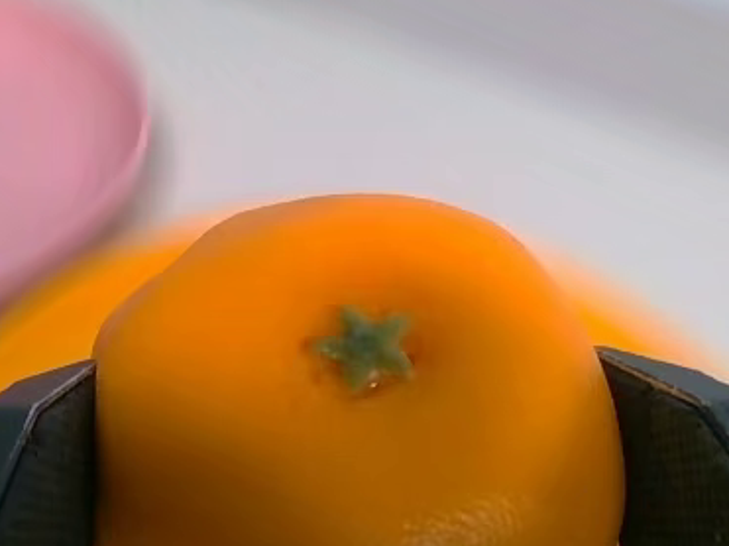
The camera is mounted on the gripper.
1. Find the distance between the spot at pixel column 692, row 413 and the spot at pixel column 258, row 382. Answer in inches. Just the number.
1.7
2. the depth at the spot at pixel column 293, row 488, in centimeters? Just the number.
7.4
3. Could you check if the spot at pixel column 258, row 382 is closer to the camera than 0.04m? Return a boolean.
False
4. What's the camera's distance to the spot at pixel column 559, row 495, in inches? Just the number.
3.2
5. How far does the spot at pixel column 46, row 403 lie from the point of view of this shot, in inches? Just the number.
2.9
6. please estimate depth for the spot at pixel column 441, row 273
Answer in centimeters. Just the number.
9.1
